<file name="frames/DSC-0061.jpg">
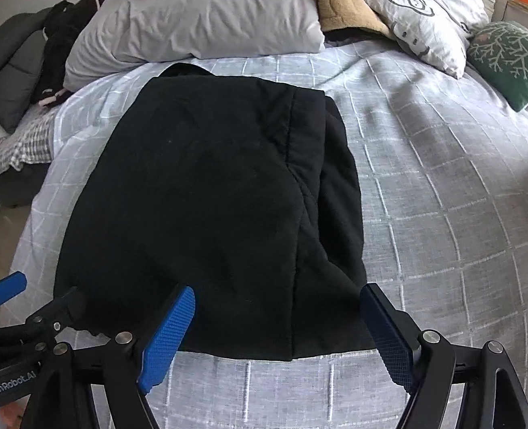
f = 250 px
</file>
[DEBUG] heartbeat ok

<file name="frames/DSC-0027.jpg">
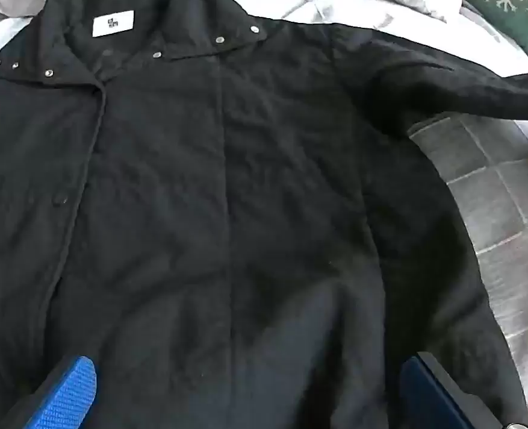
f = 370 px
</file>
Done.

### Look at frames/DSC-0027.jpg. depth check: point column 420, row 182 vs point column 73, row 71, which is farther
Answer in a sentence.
Of the pair point column 420, row 182 and point column 73, row 71, the one farther out is point column 73, row 71.

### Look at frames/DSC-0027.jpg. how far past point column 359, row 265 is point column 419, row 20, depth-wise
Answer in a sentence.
With point column 359, row 265 set to zero depth, point column 419, row 20 sits at 274 millimeters.

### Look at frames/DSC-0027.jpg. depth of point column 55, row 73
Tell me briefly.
Point column 55, row 73 is at a depth of 366 millimeters.

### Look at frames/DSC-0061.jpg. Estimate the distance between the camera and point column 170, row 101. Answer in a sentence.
From where the picture was taken, point column 170, row 101 is about 242 millimeters away.

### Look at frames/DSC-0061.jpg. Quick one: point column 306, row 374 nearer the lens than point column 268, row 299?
no

